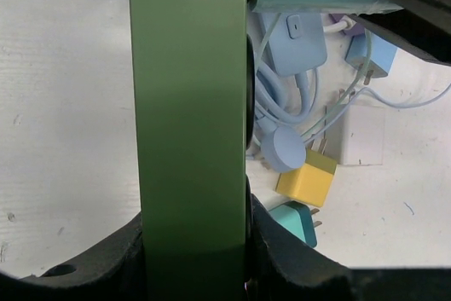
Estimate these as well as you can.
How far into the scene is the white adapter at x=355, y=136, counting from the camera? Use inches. Approximately 11.9 inches.
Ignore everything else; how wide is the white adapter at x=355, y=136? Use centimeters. Close to 5.6 centimeters.
